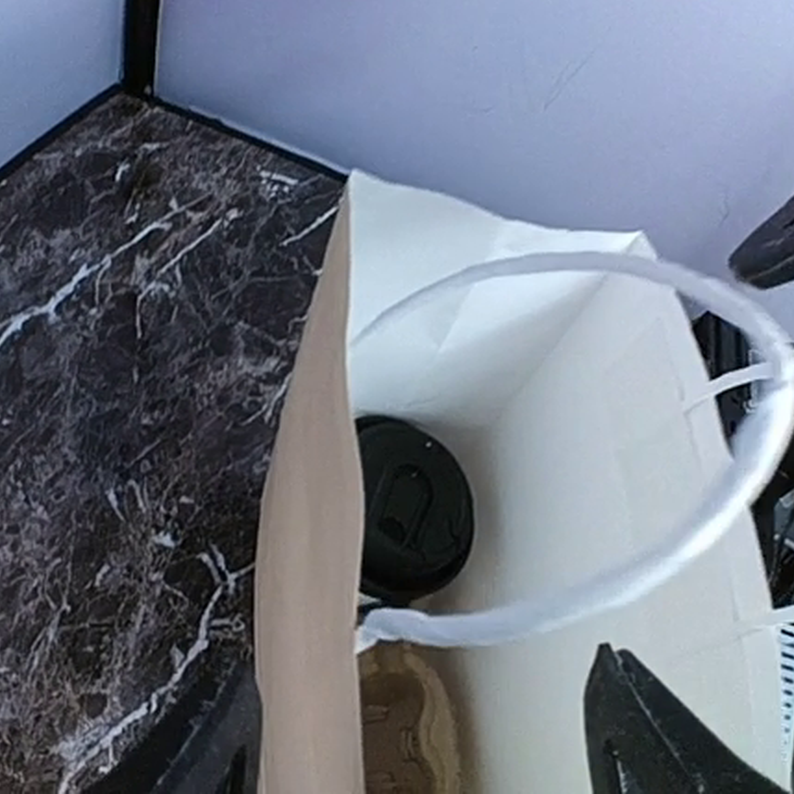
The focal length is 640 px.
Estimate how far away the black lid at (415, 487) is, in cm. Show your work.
Physical size ≈ 8.0 cm
Edges: (414, 427), (418, 597)
Size in pixels = sqrt((418 - 414)^2 + (597 - 427)^2) = 170 px
Distance = focal length * physical size / size in pixels = 640 * 8.0 / 170 = 30.1 cm
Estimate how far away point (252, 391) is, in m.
0.451
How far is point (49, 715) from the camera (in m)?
0.281
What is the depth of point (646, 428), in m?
0.221
